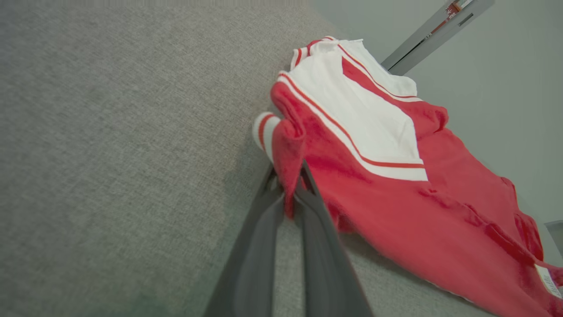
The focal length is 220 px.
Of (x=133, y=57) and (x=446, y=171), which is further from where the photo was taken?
(x=446, y=171)

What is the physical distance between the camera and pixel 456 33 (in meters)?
0.52

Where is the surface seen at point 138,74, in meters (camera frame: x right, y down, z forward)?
(-0.082, -0.044, 0.122)

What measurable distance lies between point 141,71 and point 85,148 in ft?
0.18

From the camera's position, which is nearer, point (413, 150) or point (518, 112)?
point (413, 150)

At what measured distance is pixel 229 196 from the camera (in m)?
0.12

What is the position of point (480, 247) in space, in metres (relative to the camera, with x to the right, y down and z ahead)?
(0.190, 0.092, 0.195)

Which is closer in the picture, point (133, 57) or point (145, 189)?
point (145, 189)

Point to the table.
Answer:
(110, 132)

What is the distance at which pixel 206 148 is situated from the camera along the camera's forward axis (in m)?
0.12

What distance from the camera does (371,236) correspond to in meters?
0.14

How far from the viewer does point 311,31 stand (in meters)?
0.26

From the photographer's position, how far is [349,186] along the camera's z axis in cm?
14.9

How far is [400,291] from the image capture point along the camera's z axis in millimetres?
143

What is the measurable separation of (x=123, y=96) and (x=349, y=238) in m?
0.16

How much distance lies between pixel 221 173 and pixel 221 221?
2.6 cm

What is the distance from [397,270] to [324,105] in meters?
0.13

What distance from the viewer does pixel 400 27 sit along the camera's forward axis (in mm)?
555
